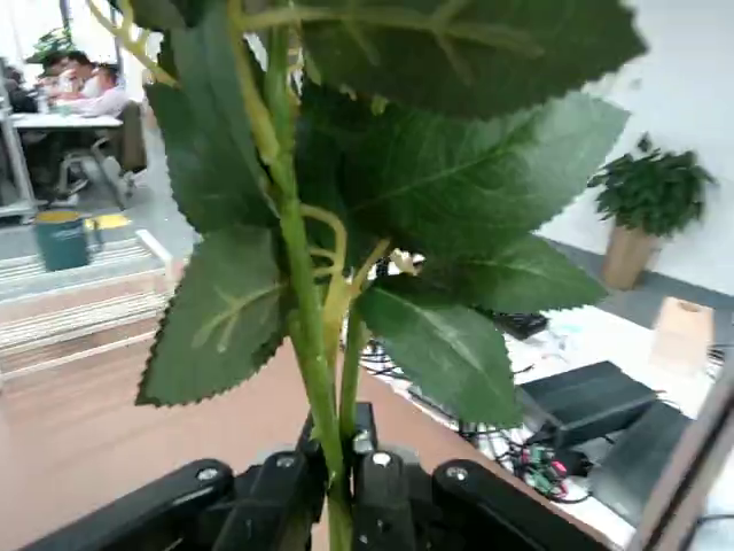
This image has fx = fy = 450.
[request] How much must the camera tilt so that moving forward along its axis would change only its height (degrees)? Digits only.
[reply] 65
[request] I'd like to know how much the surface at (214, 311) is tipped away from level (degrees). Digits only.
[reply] 68
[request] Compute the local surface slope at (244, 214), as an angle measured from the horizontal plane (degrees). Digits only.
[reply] 82
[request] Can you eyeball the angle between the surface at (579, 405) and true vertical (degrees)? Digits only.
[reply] 90
